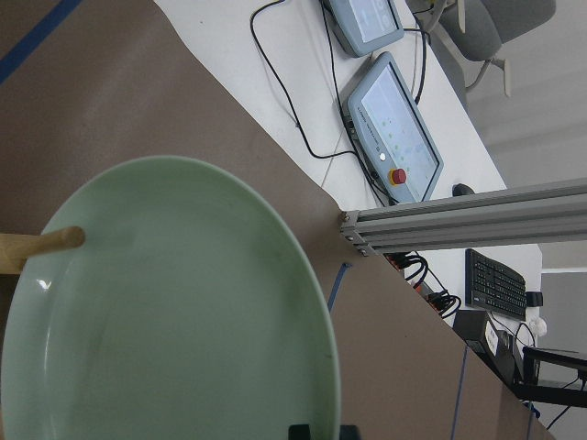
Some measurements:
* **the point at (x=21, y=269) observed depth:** 22 centimetres
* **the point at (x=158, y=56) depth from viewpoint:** 39 centimetres
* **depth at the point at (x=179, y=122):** 40 centimetres
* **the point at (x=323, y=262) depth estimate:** 52 centimetres
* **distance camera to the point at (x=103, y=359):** 22 centimetres
